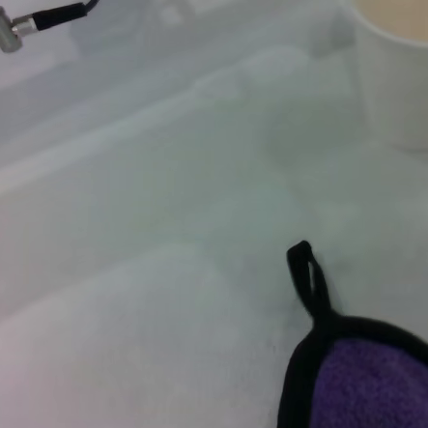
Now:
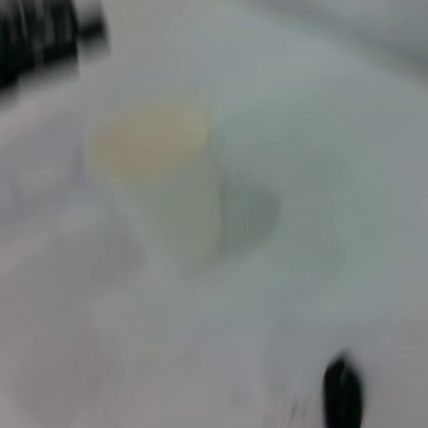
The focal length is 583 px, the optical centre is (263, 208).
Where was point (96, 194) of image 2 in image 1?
[276, 31]
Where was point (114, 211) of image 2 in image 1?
[302, 59]
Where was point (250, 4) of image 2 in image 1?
out of view
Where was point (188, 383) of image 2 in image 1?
[419, 298]
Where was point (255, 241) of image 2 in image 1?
out of view
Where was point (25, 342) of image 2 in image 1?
[216, 213]
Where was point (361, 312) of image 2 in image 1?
out of view
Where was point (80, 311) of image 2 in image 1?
[276, 186]
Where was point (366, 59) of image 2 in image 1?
out of view
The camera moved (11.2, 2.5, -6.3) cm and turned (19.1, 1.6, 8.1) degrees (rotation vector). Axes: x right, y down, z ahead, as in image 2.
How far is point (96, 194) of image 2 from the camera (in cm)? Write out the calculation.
Match in image 1: (276, 31)
Lens distortion: small
Without the rotation = (276, 31) rotated by (-19.1, -1.6, -8.1) degrees = (249, 231)
Disparity in x = 249 - 96 = 153 px
Pixels from centre = 249 - 263 = -14 px
Depth = (focal length * move right - pixels from centre * move ahead) / disparity = (583 * 11.2 - (-14) * (-6.3)) / 153 = (6529.6 - 88.2) / 153 = 6441.4 / 153 = 42.1 cm
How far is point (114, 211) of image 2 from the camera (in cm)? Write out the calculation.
Match in image 1: (302, 59)
Lens distortion: small
Without the rotation = (302, 59) rotated by (-19.1, -1.6, -8.1) degrees = (278, 253)
Disparity in x = 278 - 114 = 164 px
Pixels from centre = 278 - 263 = 15 px
Depth = (focal length * move right - pixels from centre * move ahead) / disparity = (583 * 11.2 - 15 * (-6.3)) / 164 = (6529.6 - (-94.5)) / 164 = 6624.1 / 164 = 40.4 cm
